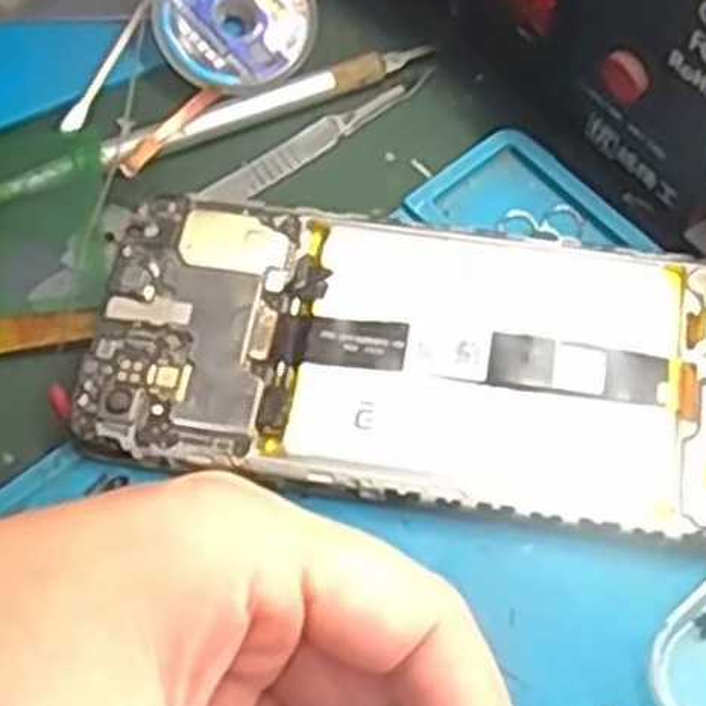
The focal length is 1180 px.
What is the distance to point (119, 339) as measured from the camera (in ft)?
0.954

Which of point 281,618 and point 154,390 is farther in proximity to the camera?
point 154,390

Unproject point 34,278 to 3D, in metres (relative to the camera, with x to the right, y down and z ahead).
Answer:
(-0.083, -0.020, 0.307)

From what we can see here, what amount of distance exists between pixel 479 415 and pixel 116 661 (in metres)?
0.115

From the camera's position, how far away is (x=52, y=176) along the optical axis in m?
0.319

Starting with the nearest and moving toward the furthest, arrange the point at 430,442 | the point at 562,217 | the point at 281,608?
1. the point at 281,608
2. the point at 430,442
3. the point at 562,217

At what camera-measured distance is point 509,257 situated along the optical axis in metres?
0.296

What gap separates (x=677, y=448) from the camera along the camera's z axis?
272 millimetres

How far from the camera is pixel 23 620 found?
185 mm

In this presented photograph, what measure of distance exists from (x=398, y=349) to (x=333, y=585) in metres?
0.093

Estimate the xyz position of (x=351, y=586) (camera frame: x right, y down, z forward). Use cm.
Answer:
(0.0, 3.9, 20.1)

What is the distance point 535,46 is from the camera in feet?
1.005

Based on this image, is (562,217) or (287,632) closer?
(287,632)

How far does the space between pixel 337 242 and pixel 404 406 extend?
0.160ft

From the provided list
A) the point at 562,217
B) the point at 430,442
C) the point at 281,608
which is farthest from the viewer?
the point at 562,217

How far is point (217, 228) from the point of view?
30.2 centimetres

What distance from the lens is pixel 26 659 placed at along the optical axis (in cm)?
18.2

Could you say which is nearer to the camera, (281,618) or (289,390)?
(281,618)

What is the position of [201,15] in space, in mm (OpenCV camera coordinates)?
(-44, -98, 336)

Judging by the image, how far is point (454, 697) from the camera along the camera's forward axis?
0.666 feet

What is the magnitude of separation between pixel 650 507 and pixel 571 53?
4.64 inches

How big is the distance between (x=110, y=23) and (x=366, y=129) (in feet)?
0.281
